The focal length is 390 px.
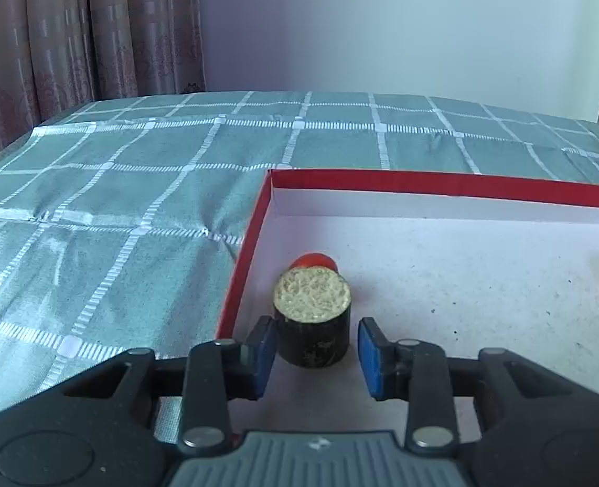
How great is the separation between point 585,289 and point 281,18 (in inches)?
43.85

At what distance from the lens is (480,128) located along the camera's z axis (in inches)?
17.56

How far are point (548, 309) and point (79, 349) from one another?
0.265m

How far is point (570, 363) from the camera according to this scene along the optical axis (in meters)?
0.163

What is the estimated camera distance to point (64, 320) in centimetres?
19.5

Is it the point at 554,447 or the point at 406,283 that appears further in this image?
the point at 406,283

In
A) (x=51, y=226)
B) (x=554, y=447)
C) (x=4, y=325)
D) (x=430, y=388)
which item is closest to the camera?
(x=554, y=447)

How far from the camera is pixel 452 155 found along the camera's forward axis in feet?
1.223

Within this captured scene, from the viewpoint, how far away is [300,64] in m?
1.101

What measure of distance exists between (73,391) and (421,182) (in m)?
0.246

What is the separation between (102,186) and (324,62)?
3.046 feet

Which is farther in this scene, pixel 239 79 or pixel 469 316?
pixel 239 79

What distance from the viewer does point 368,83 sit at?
1.065 metres

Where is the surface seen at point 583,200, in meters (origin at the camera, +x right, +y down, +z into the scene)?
(0.229, -0.033, 0.255)

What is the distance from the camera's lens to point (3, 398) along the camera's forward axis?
0.484 feet

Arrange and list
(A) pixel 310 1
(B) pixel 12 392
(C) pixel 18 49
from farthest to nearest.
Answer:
(A) pixel 310 1 → (C) pixel 18 49 → (B) pixel 12 392

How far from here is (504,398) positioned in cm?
6.8

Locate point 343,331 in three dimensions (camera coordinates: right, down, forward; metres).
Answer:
(0.019, 0.039, 0.168)

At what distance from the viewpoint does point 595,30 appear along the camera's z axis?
709 mm

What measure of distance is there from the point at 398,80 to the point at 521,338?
3.307 ft

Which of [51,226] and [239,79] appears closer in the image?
[51,226]

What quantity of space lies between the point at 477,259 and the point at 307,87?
1.031 meters

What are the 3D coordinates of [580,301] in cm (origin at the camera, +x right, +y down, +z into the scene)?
(17.7, 3.8, 19.8)
